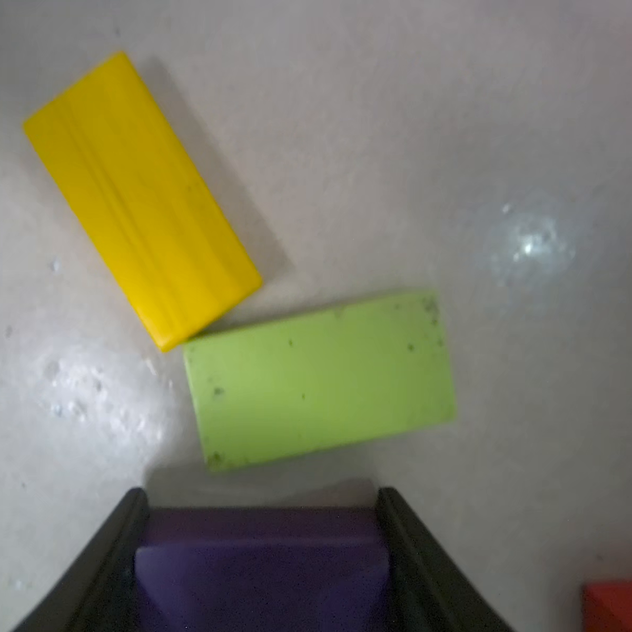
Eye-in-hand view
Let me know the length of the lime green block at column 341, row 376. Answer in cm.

about 6.0 centimeters

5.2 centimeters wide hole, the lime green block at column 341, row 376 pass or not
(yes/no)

yes

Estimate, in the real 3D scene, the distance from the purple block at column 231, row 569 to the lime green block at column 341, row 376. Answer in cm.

about 4.7 centimeters

